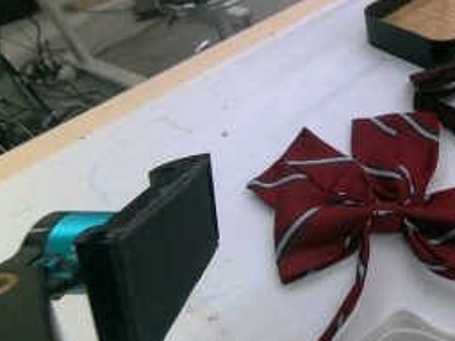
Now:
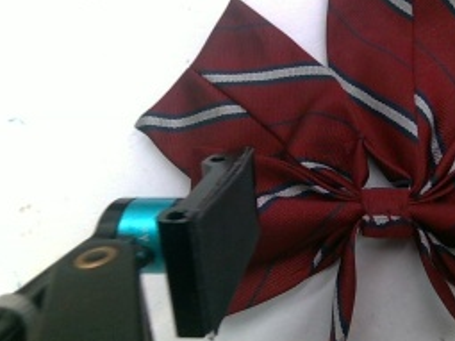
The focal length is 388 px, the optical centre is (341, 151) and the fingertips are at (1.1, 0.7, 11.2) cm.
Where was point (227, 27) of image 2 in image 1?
[300, 141]
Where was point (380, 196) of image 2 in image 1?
[381, 204]
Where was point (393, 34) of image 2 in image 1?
[386, 143]
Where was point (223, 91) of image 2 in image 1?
[296, 169]
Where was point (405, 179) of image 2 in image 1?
[396, 199]
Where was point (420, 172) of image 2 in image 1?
[403, 195]
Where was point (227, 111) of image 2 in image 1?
[297, 177]
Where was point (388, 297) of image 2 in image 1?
[391, 270]
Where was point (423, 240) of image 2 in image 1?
[408, 226]
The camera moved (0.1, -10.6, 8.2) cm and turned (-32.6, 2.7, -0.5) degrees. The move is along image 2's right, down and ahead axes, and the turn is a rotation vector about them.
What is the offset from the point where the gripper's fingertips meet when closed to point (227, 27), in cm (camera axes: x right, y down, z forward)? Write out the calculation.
Match in image 1: (300, 141)
Lens distortion: small
With the camera's turn undone = (300, 141) rotated by (32.6, -2.7, 0.5) degrees = (272, -113)
Parallax in y = -113 - 27 = -140 px
Pixels from centre = -113 - 151 = -264 px
Depth = (focal length * move down - pixels from centre * move ahead) / parallax = (388 * (-10.6) - (-264) * 8.2) / (-140) = (-4112.8 - (-2164.8)) / (-140) = -1948 / (-140) = 13.9 cm
Right of the camera = (x - centre x) * depth / focal length = (227 - 341) * 13.9 / 388 = -4.1 cm
Down from the camera = (y - centre y) * depth / focal length = (27 - 151) * 13.9 / 388 = -4.4 cm
Offset = (right, down, depth) - fingertips = (-4.1, -4.4, 13.9) - (1.1, 0.7, 11.2) = (-5.2, -5.1, 2.7) cm
Between the fingers? no
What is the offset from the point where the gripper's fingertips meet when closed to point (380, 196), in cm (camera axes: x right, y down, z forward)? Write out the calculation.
Match in image 1: (381, 204)
Lens distortion: small
With the camera's turn undone = (381, 204) rotated by (32.6, -2.7, 0.5) degrees = (365, -28)
Parallax in y = -28 - 196 = -224 px
Pixels from centre = -28 - 151 = -179 px
Depth = (focal length * move down - pixels from centre * move ahead) / parallax = (388 * (-10.6) - (-179) * 8.2) / (-224) = (-4112.8 - (-1467.8)) / (-224) = -2645 / (-224) = 11.8 cm
Right of the camera = (x - centre x) * depth / focal length = (380 - 341) * 11.8 / 388 = 1.2 cm
Down from the camera = (y - centre y) * depth / focal length = (196 - 151) * 11.8 / 388 = 1.4 cm
Offset = (right, down, depth) - fingertips = (1.2, 1.4, 11.8) - (1.1, 0.7, 11.2) = (0.1, 0.7, 0.6) cm
Between the fingers? yes
